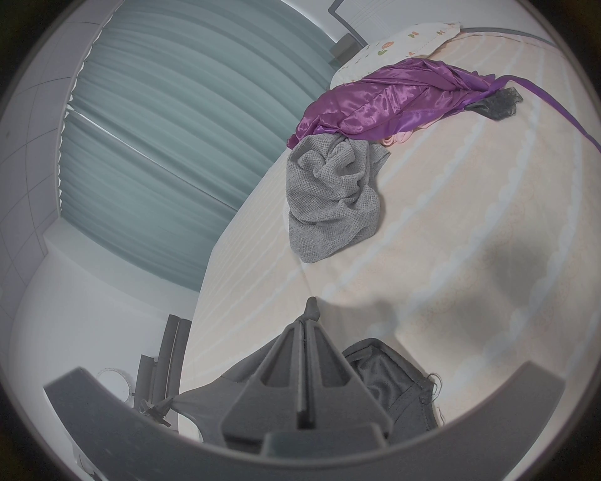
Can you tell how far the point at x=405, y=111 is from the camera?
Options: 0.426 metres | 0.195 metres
0.195 metres

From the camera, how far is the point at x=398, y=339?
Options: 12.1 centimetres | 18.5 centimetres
12.1 centimetres

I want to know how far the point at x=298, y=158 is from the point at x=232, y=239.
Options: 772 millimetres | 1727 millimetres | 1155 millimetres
772 millimetres

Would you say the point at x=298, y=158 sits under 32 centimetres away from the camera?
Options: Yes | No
Yes

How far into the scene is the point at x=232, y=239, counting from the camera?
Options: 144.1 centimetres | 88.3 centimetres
88.3 centimetres

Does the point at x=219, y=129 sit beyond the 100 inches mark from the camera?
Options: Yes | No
No

